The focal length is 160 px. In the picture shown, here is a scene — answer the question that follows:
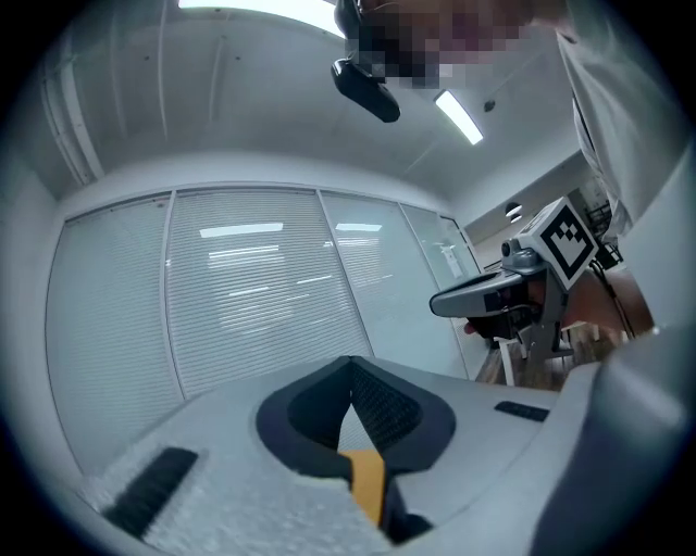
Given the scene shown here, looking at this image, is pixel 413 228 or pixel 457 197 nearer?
pixel 413 228

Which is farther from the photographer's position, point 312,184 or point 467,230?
point 467,230

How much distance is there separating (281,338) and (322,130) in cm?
230.0

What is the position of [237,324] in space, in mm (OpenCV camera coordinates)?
(-523, 220, 670)

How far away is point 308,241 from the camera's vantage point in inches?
40.53

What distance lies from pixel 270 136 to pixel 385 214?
1.380 metres

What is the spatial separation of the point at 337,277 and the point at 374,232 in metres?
0.592

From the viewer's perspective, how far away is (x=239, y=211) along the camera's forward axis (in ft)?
2.802

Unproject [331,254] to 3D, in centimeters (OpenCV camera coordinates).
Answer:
(-12.1, -15.3, 108.6)

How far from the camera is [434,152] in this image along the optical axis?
234.7cm

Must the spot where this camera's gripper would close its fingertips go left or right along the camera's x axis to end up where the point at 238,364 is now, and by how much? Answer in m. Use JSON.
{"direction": "left", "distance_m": 0.506}

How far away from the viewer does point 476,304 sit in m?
0.149

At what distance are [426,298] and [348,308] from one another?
84.8cm

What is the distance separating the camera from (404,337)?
3.767 ft

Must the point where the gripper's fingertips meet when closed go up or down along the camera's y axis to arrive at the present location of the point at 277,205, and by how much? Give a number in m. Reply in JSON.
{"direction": "up", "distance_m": 0.537}

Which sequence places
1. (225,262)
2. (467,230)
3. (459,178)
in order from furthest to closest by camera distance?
(467,230) → (459,178) → (225,262)

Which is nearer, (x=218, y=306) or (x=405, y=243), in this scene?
(x=218, y=306)

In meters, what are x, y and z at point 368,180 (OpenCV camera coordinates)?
(0.207, -1.066, 1.650)

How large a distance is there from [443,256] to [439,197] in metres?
1.710

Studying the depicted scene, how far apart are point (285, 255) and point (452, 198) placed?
3.500m

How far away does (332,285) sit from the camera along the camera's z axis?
3.320 ft

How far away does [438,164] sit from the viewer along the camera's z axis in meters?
2.646

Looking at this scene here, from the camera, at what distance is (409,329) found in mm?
1201

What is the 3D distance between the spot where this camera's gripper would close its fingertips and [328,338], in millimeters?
832

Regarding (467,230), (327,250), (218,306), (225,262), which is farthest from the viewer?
(467,230)

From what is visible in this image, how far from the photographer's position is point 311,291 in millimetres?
928

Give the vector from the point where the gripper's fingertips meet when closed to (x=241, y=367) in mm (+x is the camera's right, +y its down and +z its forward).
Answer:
(-493, 356, 503)
